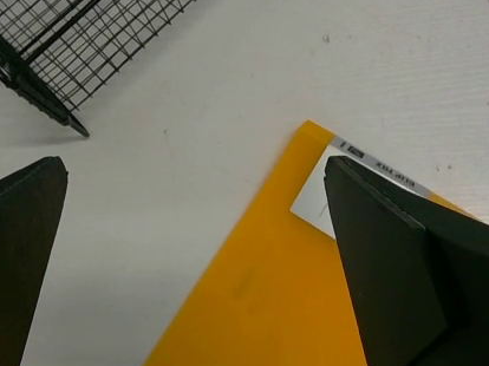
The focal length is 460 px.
Operator check: the orange folder left or right of TCP?
Answer:
right
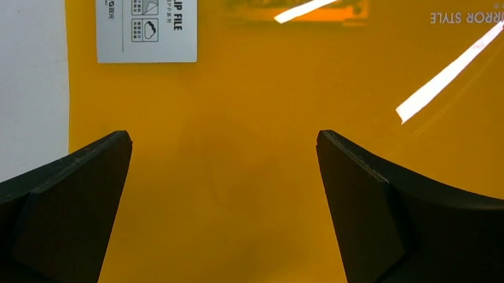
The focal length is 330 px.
Operator check: the white label left or right of TCP?
Answer:
left
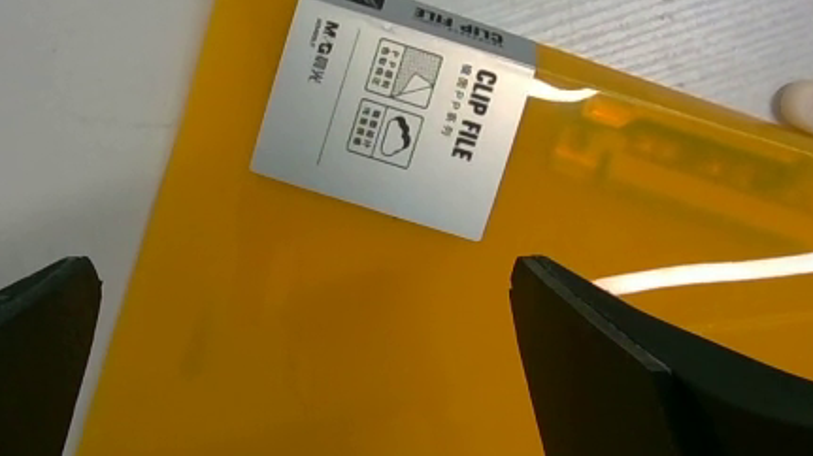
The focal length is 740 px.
Operator check: the white label at (393, 119) left or right of TCP?
Answer:
right
